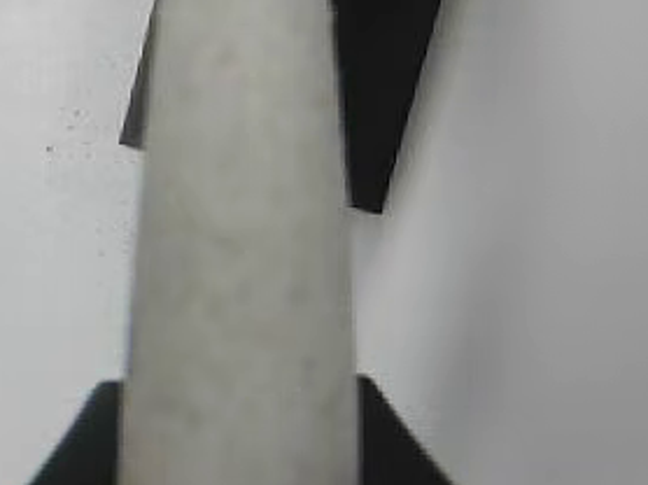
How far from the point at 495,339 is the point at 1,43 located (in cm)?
16.8

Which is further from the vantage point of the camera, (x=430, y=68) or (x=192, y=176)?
(x=430, y=68)

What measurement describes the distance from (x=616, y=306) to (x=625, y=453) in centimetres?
4.4

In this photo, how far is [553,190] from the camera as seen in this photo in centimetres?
33.3

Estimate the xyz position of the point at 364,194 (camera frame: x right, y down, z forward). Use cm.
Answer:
(1.2, -1.4, 32.8)

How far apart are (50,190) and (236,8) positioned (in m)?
0.245

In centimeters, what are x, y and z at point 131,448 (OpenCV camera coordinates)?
(-1.5, 1.6, 8.9)

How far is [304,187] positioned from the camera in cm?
9.5

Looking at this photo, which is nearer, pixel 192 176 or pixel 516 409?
pixel 192 176

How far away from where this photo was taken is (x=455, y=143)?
33.1 cm

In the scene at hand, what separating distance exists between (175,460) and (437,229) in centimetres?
25.3

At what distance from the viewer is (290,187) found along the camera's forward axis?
9.4cm

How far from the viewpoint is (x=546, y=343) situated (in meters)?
0.339

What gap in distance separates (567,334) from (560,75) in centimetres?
7.5

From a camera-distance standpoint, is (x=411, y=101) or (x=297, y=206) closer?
(x=297, y=206)

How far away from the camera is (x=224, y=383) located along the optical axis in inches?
3.44

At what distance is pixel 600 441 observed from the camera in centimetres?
34.3

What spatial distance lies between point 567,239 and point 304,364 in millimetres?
255

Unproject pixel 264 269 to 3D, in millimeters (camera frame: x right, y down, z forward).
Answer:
(-5, 2, 91)

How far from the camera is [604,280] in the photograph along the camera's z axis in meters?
0.336

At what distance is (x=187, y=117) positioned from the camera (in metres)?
0.095
